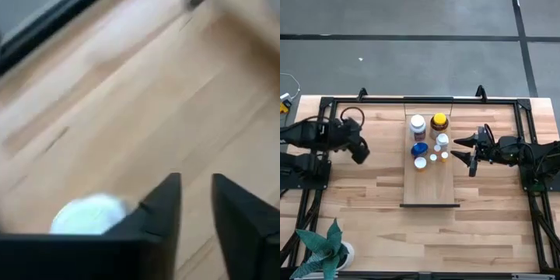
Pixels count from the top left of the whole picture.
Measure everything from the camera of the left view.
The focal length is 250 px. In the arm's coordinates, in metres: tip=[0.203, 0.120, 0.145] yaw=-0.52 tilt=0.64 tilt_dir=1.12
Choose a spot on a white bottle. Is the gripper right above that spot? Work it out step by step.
White bottle: pixel (88, 213)
Spot straight below the gripper: (196, 204)
Offset right in the image: about -0.074 m
Offset up in the image: about -0.010 m
Image right, in the arm's axes = (cos(yaw), sin(yaw)) = (cos(-0.52), sin(-0.52)) = (0.868, -0.497)
Image up, in the arm's axes = (-sin(yaw), cos(yaw)) = (0.497, 0.868)
Move = offset right * image right + offset up * image up = -0.074 * (0.868, -0.497) + (-0.010) * (0.497, 0.868) = (-0.069, 0.028) m
Goal = tip + move = (0.203, 0.120) + (-0.069, 0.028) = (0.134, 0.148) m
Distance to move = sqrt((-0.069)^2 + 0.028^2) = 0.074 m
Lined up (within 0.02 m)? 0.074 >= 0.02, so no
